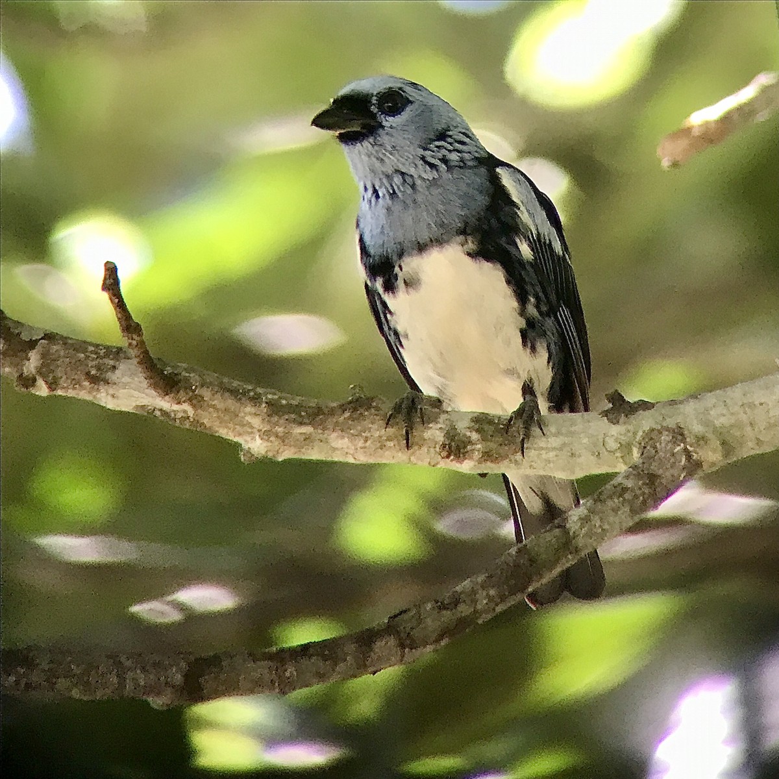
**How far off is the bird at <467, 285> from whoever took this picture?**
Roughly 26.2 centimeters

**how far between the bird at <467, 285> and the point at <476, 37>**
Roughly 6.0 centimeters

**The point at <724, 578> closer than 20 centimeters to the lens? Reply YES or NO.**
NO

